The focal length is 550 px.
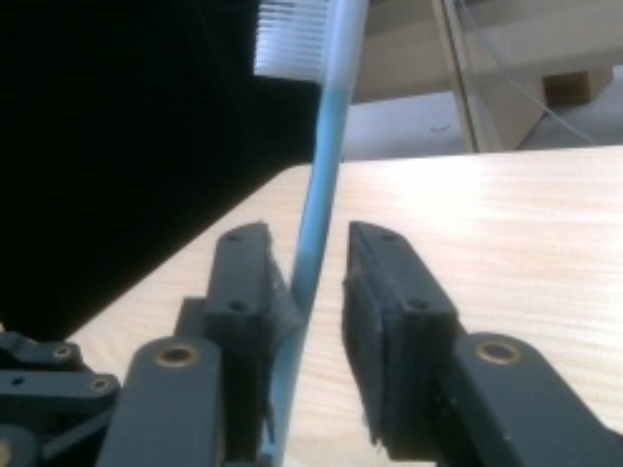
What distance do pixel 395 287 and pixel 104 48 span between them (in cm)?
144.7

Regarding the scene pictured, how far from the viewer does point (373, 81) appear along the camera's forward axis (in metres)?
1.794

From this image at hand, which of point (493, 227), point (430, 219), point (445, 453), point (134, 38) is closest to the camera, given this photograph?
point (445, 453)

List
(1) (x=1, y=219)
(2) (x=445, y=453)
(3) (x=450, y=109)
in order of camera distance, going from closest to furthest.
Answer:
1. (2) (x=445, y=453)
2. (1) (x=1, y=219)
3. (3) (x=450, y=109)

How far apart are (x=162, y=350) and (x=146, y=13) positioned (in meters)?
1.522

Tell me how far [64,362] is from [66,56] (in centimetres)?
133.1

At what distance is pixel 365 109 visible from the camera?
2895 millimetres

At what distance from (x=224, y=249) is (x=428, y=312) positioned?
0.038 m

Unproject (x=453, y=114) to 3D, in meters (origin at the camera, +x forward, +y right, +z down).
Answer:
(2.398, 0.600, -0.511)

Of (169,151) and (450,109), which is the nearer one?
(169,151)

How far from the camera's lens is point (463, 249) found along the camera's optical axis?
40.1cm

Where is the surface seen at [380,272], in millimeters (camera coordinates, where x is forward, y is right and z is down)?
(88, 11, 6)

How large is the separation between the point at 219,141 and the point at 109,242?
1.452 feet

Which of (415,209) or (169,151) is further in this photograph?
(169,151)

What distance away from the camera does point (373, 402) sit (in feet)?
0.278

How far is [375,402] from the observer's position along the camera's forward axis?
0.084m

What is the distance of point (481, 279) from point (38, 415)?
29.7cm

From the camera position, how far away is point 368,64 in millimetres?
1770

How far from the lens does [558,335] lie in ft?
1.001

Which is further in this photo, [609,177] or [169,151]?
[169,151]

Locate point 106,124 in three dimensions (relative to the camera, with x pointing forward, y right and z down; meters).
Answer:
(1.361, -0.528, -0.282)

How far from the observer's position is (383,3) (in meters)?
1.626

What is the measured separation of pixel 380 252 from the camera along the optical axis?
0.094 m
